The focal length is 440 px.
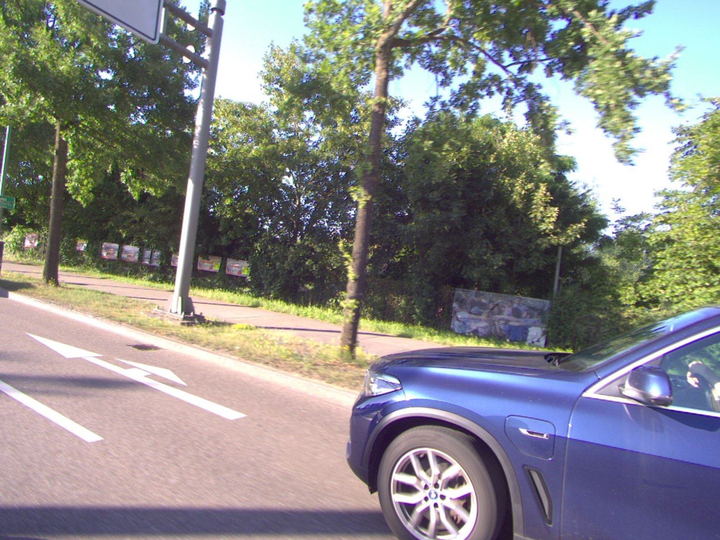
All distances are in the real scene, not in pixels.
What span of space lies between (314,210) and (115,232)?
1193 centimetres

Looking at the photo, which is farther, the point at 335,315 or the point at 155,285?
the point at 155,285

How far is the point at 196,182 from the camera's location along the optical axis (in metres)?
10.2

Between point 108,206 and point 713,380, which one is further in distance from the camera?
point 108,206

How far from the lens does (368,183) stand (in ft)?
24.4

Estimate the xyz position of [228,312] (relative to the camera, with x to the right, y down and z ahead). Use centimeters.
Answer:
(-391, 123, 1296)

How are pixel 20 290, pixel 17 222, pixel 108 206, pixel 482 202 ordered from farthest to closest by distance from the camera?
1. pixel 17 222
2. pixel 108 206
3. pixel 482 202
4. pixel 20 290

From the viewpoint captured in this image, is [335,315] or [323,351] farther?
[335,315]

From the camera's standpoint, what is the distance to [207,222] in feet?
71.8

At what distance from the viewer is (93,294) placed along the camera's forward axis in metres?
13.0

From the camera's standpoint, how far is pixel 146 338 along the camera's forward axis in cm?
802

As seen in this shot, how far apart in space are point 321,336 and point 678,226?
46.4 ft

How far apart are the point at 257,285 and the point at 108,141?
333 inches

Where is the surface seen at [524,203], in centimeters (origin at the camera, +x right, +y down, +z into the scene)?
(560, -217, 1553)

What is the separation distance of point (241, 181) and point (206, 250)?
543 centimetres

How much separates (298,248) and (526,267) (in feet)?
30.2

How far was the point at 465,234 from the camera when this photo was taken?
15.9m

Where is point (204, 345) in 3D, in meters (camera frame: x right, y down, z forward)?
(-2.71, 1.27, 7.58)

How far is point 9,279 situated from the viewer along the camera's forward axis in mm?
14341

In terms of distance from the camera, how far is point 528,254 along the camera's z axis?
54.7ft

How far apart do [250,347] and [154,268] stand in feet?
56.9

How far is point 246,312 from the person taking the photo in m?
13.6

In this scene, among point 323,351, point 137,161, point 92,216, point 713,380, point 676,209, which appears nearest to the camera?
point 713,380
